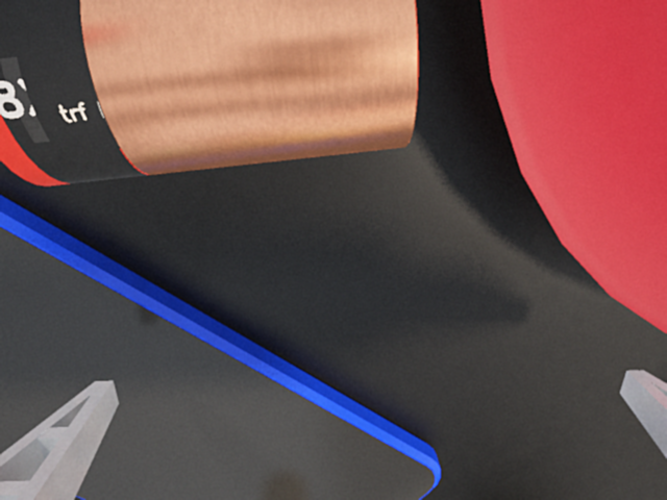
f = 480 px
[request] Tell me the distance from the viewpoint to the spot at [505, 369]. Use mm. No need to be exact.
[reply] Maybe 133mm.
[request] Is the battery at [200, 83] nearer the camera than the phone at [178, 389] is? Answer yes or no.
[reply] yes
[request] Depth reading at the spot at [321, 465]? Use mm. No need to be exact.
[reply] The depth is 135mm.
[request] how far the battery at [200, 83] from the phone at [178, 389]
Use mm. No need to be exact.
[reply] Around 82mm, point to point.
